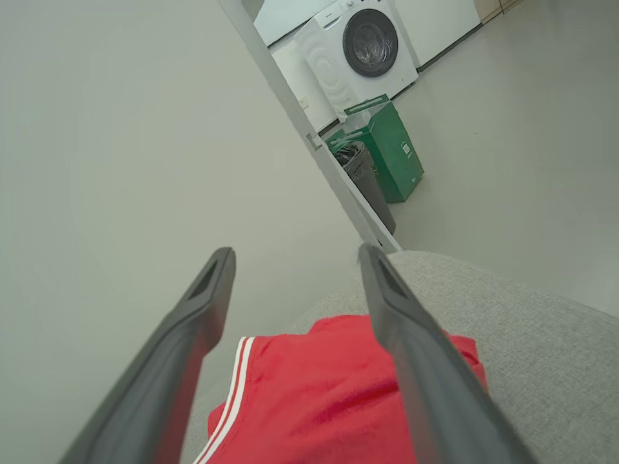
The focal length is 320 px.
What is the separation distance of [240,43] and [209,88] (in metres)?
0.080

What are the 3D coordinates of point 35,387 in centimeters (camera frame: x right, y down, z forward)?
(-44.4, 25.4, 47.2)

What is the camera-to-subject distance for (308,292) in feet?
2.011

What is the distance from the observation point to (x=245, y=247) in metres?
0.548

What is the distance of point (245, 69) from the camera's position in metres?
0.470

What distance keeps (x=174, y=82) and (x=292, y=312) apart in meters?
0.436

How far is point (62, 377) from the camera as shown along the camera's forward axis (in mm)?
485

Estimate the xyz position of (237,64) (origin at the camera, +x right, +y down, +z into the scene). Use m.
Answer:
(-0.107, -0.250, 0.463)

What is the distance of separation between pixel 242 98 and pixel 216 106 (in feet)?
0.136

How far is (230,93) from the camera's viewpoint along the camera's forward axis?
0.471 meters

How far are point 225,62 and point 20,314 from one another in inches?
19.22

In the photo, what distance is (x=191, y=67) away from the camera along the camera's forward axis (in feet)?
1.444

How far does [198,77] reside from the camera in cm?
44.8

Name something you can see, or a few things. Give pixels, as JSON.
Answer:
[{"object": "washing machine", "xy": [370, 51]}, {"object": "red garment", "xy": [326, 394]}]

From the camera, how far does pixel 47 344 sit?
1.521 feet
